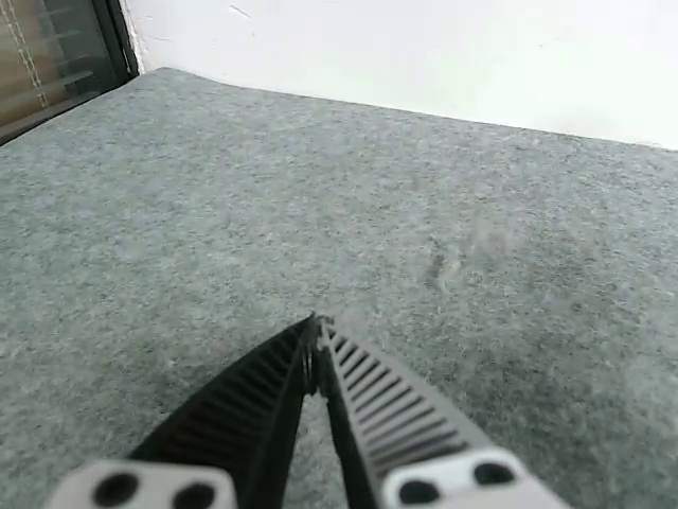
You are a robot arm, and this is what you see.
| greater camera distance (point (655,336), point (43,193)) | point (43,193) |
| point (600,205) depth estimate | 0.33 meters |
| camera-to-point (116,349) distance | 0.25 meters |
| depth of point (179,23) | 0.50 meters |
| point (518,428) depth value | 0.21 meters |
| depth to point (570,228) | 0.31 meters |
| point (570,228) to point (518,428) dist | 0.16 meters |
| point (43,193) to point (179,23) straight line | 0.25 meters |
